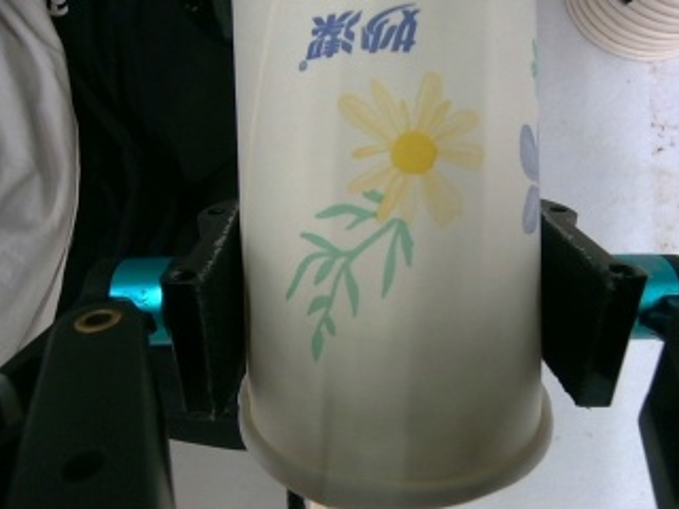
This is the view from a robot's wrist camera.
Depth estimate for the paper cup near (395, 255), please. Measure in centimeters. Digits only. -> 6.8
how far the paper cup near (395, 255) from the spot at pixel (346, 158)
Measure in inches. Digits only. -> 0.6
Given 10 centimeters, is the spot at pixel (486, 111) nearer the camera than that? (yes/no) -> yes
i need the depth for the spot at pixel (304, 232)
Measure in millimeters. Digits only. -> 71
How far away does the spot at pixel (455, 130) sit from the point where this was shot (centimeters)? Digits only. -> 6.8
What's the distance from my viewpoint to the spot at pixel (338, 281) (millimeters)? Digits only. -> 70
